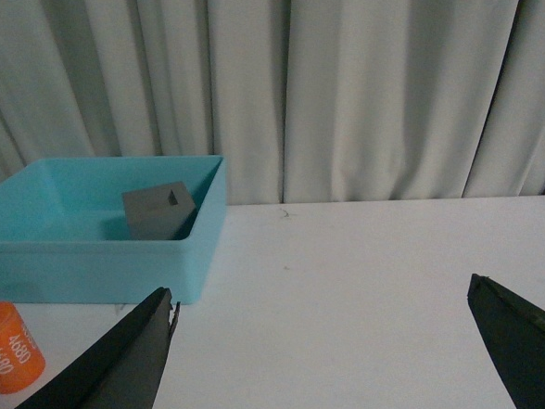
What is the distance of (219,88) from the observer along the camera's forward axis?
1.760ft

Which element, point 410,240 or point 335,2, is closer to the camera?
point 335,2

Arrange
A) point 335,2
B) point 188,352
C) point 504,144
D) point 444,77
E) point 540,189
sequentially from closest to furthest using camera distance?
point 188,352, point 335,2, point 444,77, point 504,144, point 540,189

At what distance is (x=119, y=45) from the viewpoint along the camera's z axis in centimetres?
50.5

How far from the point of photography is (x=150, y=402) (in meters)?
0.09

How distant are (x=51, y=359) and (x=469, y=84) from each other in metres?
0.64

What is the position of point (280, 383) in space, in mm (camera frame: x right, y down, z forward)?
(8, 176, 360)

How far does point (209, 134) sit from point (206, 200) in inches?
6.70

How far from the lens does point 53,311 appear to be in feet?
1.49

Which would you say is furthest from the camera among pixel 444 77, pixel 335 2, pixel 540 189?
pixel 540 189

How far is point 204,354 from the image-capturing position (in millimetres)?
392

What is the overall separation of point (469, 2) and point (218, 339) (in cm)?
51.8

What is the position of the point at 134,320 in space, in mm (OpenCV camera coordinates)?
(-31, 26, 83)

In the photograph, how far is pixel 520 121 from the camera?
1.821 feet

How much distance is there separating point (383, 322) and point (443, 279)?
0.12 m

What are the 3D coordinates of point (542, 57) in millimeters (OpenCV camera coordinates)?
(370, -202, 499)

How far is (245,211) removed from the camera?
637 millimetres

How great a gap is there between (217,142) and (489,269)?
436 millimetres

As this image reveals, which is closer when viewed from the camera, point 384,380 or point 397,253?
point 384,380

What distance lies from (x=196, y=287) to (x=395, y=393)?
0.24 meters

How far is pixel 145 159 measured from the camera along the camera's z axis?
1.955ft

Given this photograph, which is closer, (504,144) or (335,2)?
(335,2)

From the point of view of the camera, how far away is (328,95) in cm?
54.2
